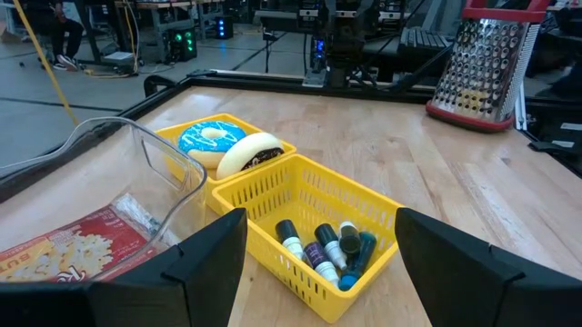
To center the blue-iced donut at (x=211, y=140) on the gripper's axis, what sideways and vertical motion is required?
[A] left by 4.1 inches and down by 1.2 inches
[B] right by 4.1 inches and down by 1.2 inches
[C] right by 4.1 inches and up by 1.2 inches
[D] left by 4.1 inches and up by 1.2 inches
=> [A] left by 4.1 inches and down by 1.2 inches
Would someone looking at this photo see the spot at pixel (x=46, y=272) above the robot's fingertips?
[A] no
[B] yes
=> [A] no
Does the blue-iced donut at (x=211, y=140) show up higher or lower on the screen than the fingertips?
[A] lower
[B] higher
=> [B] higher
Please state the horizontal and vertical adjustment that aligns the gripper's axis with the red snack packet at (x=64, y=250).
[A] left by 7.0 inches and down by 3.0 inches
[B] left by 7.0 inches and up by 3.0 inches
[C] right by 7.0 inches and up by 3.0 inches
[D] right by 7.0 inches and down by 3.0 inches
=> [A] left by 7.0 inches and down by 3.0 inches
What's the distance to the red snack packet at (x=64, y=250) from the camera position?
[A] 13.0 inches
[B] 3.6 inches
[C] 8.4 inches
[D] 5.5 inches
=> [C] 8.4 inches
